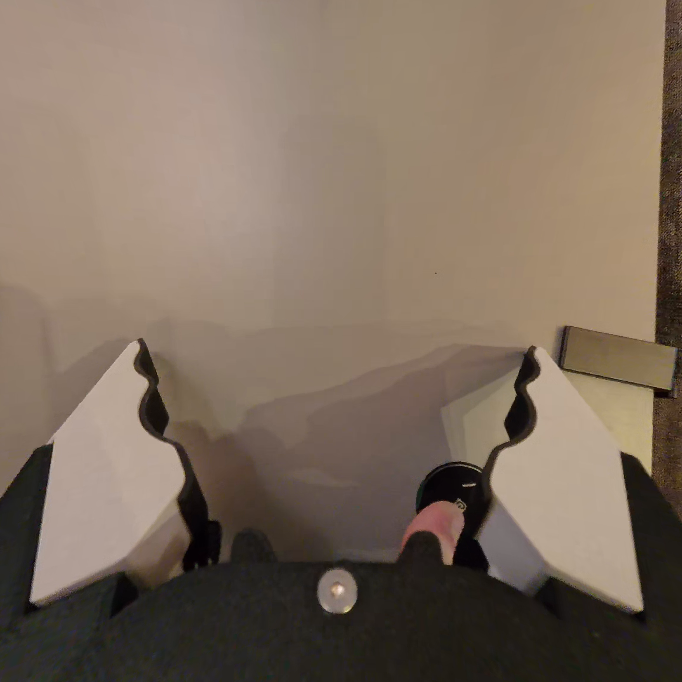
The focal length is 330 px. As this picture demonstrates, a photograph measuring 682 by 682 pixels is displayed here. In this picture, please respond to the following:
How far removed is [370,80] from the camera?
0.18 meters

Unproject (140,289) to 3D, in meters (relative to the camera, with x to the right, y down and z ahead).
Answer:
(-0.098, -0.024, 0.161)

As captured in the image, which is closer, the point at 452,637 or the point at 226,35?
the point at 452,637

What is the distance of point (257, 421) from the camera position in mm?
152

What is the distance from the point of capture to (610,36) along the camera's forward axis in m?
0.18

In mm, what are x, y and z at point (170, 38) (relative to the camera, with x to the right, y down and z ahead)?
(-88, -153, 180)

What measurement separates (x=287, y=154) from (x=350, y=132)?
0.03m

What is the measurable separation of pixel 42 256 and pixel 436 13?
232 millimetres

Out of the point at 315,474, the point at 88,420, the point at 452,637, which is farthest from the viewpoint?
the point at 315,474

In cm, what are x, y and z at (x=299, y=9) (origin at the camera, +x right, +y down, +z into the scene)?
(-2.2, -16.8, 18.3)

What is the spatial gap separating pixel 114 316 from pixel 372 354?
12.5 centimetres

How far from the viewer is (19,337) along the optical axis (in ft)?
0.51

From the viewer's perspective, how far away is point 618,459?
0.08 metres

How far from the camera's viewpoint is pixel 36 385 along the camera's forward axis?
0.15 m

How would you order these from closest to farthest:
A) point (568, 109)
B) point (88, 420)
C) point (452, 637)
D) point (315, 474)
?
point (452, 637)
point (88, 420)
point (315, 474)
point (568, 109)

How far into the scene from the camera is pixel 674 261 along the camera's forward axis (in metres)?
1.00

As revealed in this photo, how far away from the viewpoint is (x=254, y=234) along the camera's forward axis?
0.17m

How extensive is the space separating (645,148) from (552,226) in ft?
0.20

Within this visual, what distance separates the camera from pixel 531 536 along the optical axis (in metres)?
0.06

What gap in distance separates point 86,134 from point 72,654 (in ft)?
0.71

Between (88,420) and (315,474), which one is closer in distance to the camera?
(88,420)

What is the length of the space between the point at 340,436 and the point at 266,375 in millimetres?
45

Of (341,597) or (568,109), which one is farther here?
(568,109)
